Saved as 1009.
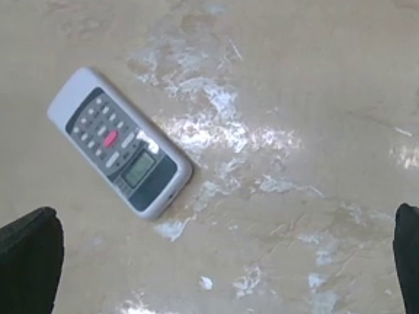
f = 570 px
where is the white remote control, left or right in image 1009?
left
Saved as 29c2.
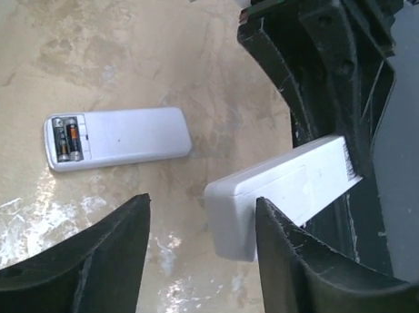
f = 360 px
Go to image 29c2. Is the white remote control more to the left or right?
left
